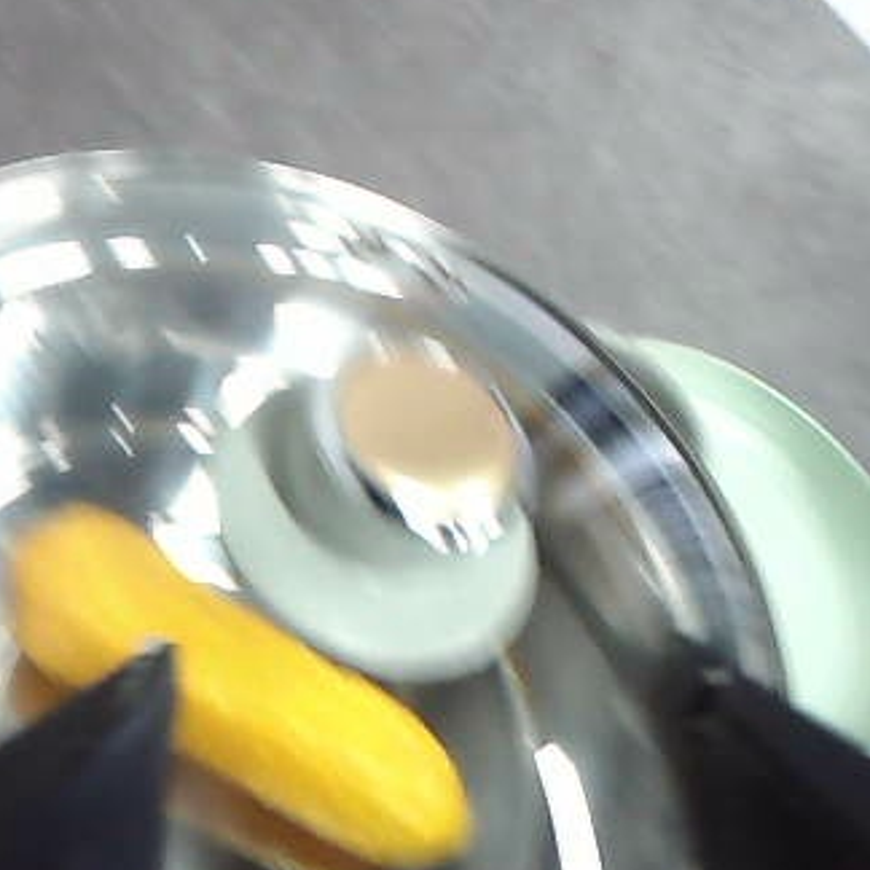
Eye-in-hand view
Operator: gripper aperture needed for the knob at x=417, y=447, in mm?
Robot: Just about 41 millimeters.
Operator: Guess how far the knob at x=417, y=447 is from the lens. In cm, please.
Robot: It's roughly 23.0 centimeters from the lens.
